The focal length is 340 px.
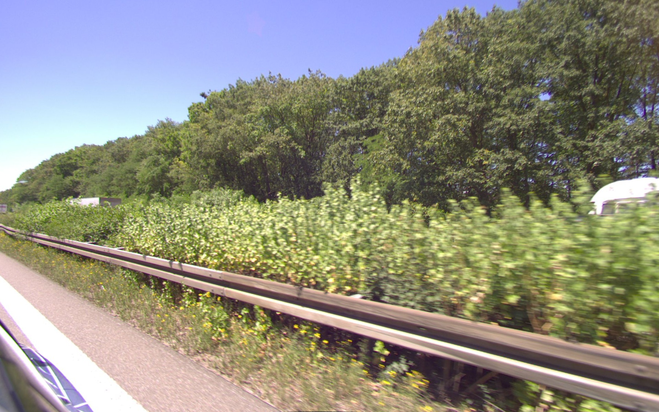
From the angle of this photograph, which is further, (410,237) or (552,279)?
(410,237)

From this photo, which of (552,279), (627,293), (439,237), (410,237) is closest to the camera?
(627,293)

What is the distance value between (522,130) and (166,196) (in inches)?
2228

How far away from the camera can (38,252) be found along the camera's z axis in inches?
419

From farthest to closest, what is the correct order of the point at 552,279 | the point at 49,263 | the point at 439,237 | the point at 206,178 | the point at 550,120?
the point at 206,178, the point at 550,120, the point at 49,263, the point at 439,237, the point at 552,279

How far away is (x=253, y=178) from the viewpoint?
183 ft

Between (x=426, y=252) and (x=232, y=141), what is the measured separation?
50283 millimetres

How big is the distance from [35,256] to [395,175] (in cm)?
2985

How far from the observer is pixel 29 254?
34.5 ft

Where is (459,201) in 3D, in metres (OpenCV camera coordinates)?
(12.49, -0.33, 31.67)

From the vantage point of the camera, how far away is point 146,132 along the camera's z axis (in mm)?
79091

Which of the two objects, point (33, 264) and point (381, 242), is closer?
point (381, 242)

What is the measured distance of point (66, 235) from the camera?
8863 mm

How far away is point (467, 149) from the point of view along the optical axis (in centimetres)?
2871

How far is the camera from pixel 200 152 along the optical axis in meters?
50.3

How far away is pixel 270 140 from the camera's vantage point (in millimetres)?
42747

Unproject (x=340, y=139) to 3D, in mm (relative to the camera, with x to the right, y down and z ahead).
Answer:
(1963, -7579, 41135)

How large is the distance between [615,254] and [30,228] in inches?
593

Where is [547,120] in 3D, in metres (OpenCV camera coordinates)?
(14.76, -5.42, 22.66)

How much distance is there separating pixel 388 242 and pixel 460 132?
79.5ft

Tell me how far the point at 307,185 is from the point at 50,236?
47.6 meters

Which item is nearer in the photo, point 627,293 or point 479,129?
point 627,293

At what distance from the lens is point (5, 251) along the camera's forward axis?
1184 cm
